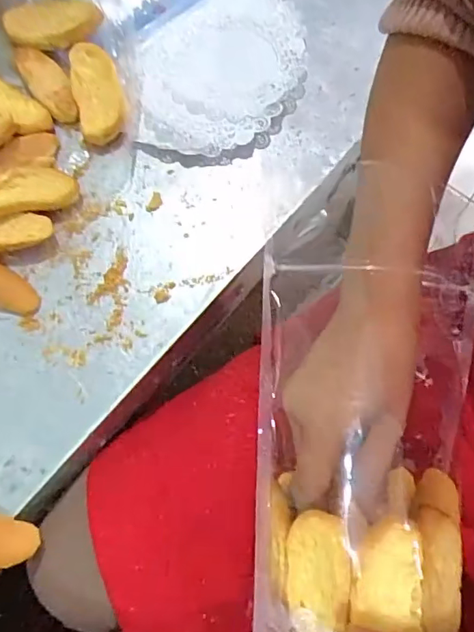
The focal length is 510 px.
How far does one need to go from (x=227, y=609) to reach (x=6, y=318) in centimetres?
27.1

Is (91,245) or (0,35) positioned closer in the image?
(91,245)

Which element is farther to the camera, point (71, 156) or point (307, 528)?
point (71, 156)

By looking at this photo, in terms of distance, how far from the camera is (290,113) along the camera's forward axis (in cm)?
46.0

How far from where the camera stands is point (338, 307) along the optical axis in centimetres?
30.5

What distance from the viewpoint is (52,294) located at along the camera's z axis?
41.4cm

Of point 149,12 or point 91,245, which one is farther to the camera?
point 149,12

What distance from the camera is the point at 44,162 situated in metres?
0.442

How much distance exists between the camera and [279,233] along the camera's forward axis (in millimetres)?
421

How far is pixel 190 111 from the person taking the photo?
0.452 meters

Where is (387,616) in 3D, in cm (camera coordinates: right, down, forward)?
(7.9, 15.7, 27.7)

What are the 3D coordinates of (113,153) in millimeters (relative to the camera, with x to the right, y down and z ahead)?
(-110, -145, 455)

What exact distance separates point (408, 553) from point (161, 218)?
0.303 m

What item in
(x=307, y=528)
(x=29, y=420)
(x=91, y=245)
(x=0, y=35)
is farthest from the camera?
(x=0, y=35)

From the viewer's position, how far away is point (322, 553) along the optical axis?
11.26 inches

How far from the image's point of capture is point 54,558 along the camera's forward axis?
0.377 m

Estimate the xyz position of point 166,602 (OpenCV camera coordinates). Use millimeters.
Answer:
(-47, 192, 364)

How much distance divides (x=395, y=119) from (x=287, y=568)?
0.887 ft

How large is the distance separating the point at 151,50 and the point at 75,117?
9.9 centimetres

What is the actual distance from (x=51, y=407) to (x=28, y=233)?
5.42 inches

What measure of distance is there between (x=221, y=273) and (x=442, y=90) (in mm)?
209

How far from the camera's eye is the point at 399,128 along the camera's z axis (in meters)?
0.298

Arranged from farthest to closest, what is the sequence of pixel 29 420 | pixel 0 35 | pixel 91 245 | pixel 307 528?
pixel 0 35
pixel 91 245
pixel 29 420
pixel 307 528
